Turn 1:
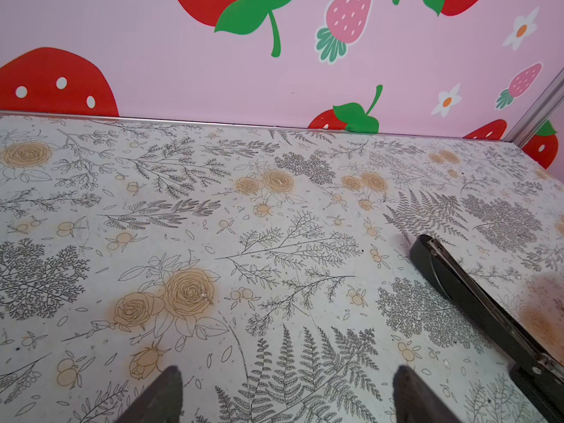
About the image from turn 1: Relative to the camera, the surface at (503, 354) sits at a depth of 10.5 inches.
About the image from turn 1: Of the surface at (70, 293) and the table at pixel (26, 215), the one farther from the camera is the table at pixel (26, 215).
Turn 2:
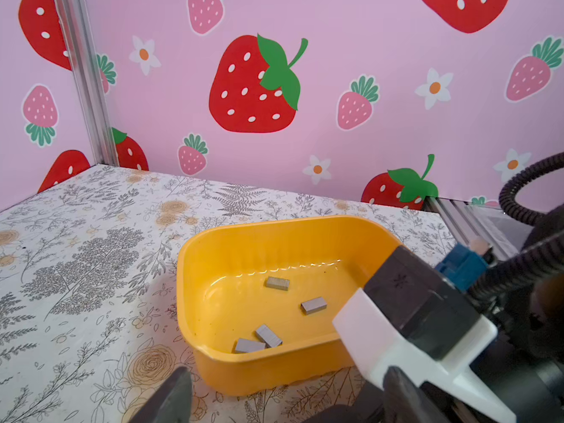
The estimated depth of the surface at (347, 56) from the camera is 20.0 inches.
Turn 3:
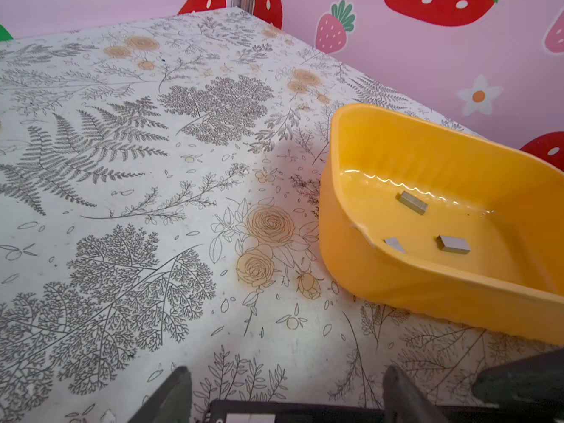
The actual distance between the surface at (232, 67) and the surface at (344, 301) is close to 12.8 inches.
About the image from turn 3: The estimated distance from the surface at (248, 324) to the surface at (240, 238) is 2.4 inches.
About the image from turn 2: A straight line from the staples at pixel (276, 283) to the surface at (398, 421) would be 10.4 inches long.
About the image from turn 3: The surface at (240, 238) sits 8.4 inches from the camera.
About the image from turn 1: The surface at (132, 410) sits 2.9 inches from the camera.
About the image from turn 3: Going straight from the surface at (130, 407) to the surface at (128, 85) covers 11.2 inches.
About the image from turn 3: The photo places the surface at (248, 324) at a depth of 6.9 inches.
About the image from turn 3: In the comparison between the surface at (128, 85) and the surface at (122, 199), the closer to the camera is the surface at (122, 199).
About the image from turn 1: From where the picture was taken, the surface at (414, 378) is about 3.2 inches away.
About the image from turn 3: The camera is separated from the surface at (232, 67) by 15.3 inches.
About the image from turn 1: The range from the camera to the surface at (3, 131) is 12.2 inches.
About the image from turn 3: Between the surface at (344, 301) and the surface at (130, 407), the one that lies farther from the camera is the surface at (344, 301).
